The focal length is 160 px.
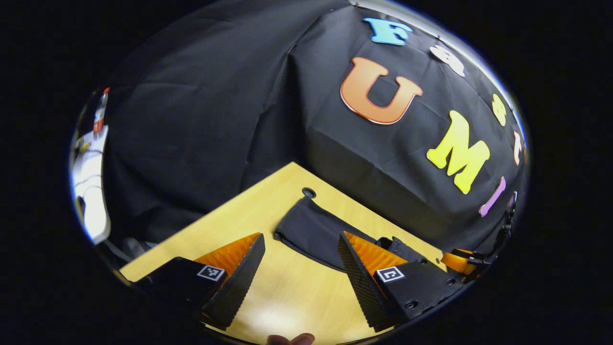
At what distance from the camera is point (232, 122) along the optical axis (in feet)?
1.798

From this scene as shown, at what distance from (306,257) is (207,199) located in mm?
667

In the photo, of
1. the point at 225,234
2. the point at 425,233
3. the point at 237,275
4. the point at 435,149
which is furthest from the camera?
the point at 425,233

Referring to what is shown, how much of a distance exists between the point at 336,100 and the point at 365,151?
0.259 metres

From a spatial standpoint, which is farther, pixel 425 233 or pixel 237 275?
pixel 425 233

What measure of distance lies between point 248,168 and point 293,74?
559mm

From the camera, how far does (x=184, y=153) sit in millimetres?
491

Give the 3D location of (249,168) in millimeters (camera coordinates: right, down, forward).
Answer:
(-293, -41, 762)

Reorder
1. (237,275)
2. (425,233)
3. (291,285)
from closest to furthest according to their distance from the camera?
1. (237,275)
2. (291,285)
3. (425,233)

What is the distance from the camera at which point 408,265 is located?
65mm

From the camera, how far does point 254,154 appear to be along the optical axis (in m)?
0.723

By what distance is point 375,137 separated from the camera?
1.747 ft

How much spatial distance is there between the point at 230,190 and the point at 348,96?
0.766 meters

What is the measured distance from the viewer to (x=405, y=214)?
588mm

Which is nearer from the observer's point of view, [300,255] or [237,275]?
[237,275]

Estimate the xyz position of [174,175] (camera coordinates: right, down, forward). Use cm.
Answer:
(-60.7, 0.1, 51.7)

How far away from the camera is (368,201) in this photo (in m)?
0.631

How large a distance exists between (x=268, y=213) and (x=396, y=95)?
2.161ft

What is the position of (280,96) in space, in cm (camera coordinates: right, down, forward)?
(-10.7, -38.4, 57.3)

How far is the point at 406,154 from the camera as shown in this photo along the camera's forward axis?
508mm

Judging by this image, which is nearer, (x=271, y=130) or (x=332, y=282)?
(x=332, y=282)

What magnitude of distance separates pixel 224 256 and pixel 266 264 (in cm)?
19.5

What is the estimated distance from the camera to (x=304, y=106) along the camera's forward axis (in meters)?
0.571
